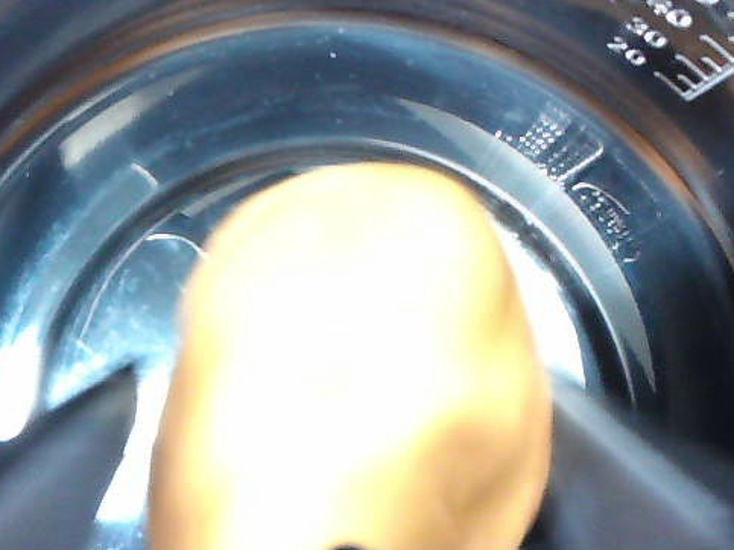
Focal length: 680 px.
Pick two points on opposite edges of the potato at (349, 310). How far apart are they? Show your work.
Real size ≈ 5.9 cm
Endpoints: (349, 164), (349, 546)
Size in the image = 546 - 164 = 382 px
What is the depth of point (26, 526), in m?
0.099
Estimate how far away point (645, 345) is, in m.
0.162
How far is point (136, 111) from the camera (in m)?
0.149
